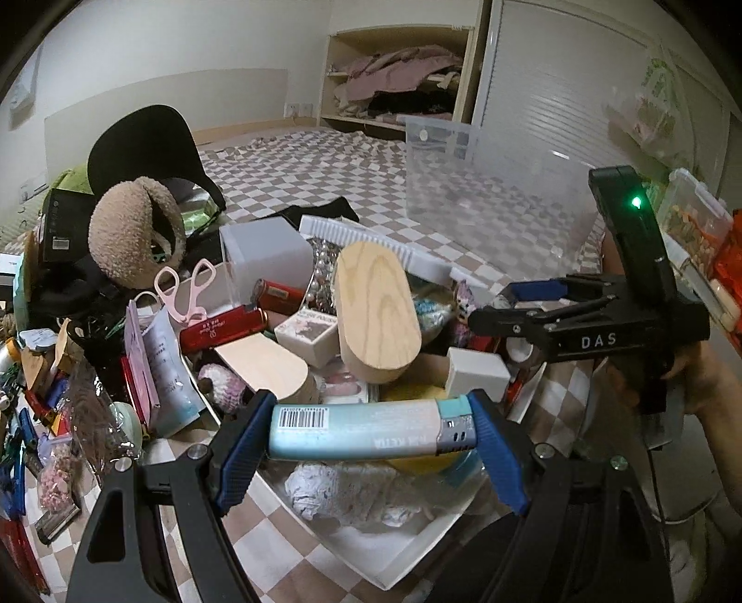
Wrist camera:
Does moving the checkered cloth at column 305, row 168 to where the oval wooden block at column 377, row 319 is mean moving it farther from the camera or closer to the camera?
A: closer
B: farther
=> A
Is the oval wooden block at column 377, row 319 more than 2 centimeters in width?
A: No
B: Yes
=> B
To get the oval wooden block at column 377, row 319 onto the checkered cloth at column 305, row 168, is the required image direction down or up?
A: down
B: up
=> B
